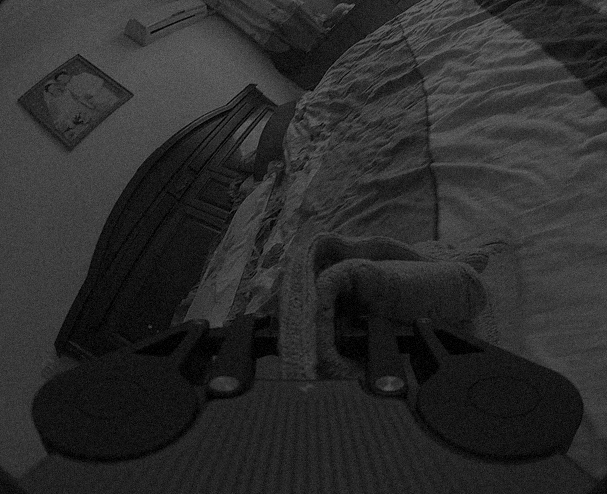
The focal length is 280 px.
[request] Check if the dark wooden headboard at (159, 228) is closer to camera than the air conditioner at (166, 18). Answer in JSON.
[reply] {"value": true}
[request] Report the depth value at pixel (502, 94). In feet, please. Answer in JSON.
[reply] {"value_ft": 1.1}
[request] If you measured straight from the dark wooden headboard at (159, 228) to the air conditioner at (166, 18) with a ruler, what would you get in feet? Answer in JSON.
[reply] {"value_ft": 5.6}
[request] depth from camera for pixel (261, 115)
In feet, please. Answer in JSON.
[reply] {"value_ft": 6.1}
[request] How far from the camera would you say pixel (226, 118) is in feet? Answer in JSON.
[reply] {"value_ft": 5.7}
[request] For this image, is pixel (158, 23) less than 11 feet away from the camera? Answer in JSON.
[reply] {"value": true}
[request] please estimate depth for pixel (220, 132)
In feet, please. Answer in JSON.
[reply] {"value_ft": 5.4}
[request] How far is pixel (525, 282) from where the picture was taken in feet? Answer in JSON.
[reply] {"value_ft": 0.6}
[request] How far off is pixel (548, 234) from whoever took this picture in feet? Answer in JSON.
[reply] {"value_ft": 0.6}
